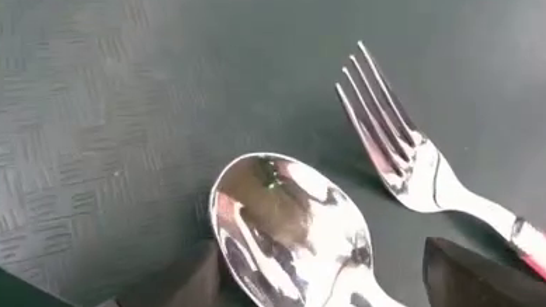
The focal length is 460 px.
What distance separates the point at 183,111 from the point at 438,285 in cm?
8.1

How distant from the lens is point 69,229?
0.111 metres

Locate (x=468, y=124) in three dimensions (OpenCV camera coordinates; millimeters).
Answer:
(75, -11, 173)

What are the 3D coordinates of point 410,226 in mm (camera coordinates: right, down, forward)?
(46, 24, 150)

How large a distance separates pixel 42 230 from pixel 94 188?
0.051 ft

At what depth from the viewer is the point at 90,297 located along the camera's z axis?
0.109 m

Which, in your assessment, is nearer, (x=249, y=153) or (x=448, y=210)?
(x=249, y=153)

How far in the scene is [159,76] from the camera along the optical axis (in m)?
0.131

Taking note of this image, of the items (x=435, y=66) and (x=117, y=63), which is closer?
(x=117, y=63)

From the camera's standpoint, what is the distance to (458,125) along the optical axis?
17.1 centimetres

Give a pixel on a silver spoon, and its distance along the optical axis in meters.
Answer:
(288, 239), 0.121 meters

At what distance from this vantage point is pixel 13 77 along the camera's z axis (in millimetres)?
115

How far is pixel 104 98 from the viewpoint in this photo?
123 millimetres

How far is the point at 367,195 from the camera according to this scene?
0.147m

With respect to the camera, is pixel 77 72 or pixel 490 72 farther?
pixel 490 72

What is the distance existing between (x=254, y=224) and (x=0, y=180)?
0.062 m

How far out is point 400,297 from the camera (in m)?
0.141
